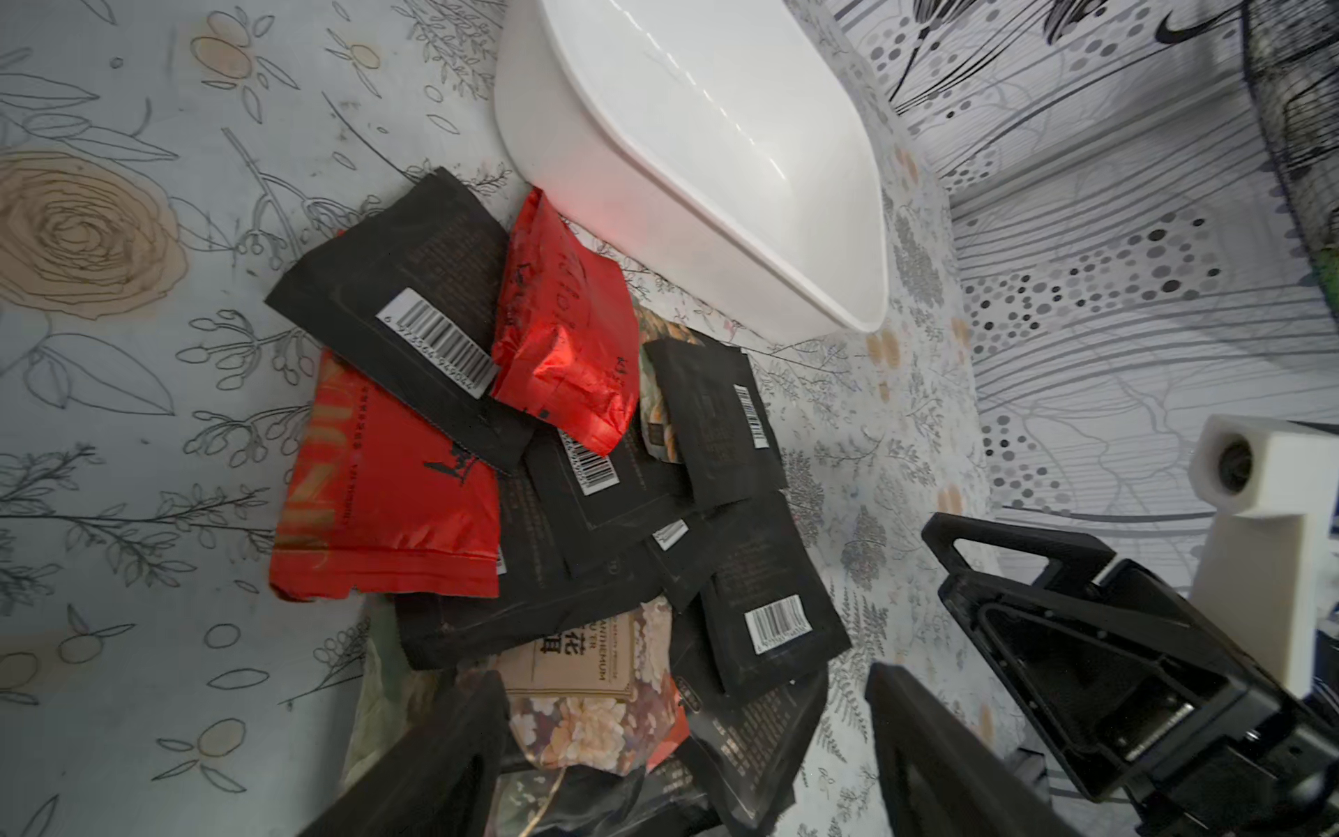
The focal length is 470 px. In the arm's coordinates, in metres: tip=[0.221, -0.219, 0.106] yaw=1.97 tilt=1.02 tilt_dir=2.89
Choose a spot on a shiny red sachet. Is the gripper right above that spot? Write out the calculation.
Shiny red sachet: at (565, 340)
Going straight down, the gripper lands at: (517, 648)
Gap right in the image ≈ 0.002 m
Gap up in the image ≈ 0.092 m
Image right, in the arm's axes = (cos(yaw), sin(yaw)) = (cos(1.97), sin(1.97)) = (-0.389, 0.921)
Image up, in the arm's axes = (-sin(yaw), cos(yaw)) = (-0.921, -0.389)
Move = gap right * image right + gap up * image up = 0.002 * (-0.389, 0.921) + 0.092 * (-0.921, -0.389) = (-0.086, -0.034) m
Goal = tip + move = (0.221, -0.219) + (-0.086, -0.034) = (0.135, -0.253) m
Distance to move = sqrt((-0.086)^2 + (-0.034)^2) = 0.092 m
Lined up (within 0.02 m)? 0.092 >= 0.02, so no
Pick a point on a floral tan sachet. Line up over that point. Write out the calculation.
Floral tan sachet: at (579, 696)
Going straight down, the gripper lands at: (517, 648)
Gap right in the image ≈ 0.020 m
Gap up in the image ≈ -0.015 m
Image right, in the arm's axes = (cos(yaw), sin(yaw)) = (cos(1.97), sin(1.97)) = (-0.389, 0.921)
Image up, in the arm's axes = (-sin(yaw), cos(yaw)) = (-0.921, -0.389)
Move = gap right * image right + gap up * image up = 0.020 * (-0.389, 0.921) + (-0.015) * (-0.921, -0.389) = (0.006, 0.024) m
Goal = tip + move = (0.221, -0.219) + (0.006, 0.024) = (0.227, -0.195) m
Distance to move = sqrt(0.006^2 + 0.024^2) = 0.025 m
Lined up already (within 0.02 m)? 0.025 >= 0.02, so no
